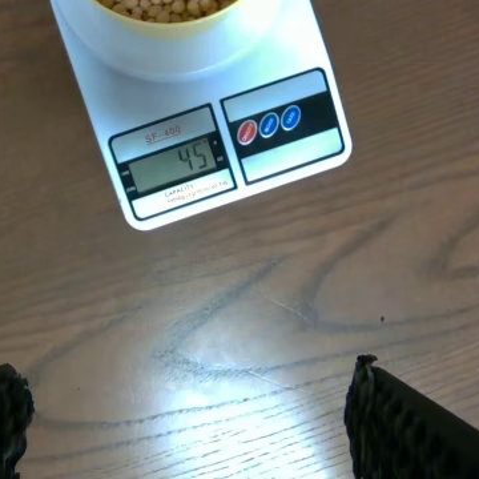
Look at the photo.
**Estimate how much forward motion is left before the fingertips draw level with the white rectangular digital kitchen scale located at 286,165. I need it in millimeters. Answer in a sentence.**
Projected onto the approach axis, the distance from the fingertips to the white rectangular digital kitchen scale located at 286,165 comes to 195 mm.

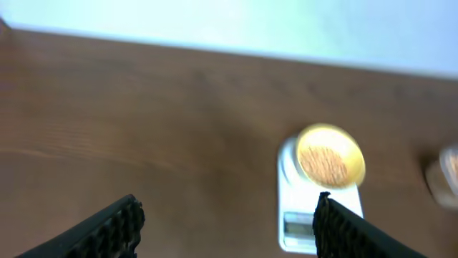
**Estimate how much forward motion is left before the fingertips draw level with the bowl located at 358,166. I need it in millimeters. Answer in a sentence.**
Projected onto the approach axis, the distance from the fingertips to the bowl located at 358,166 comes to 264 mm.

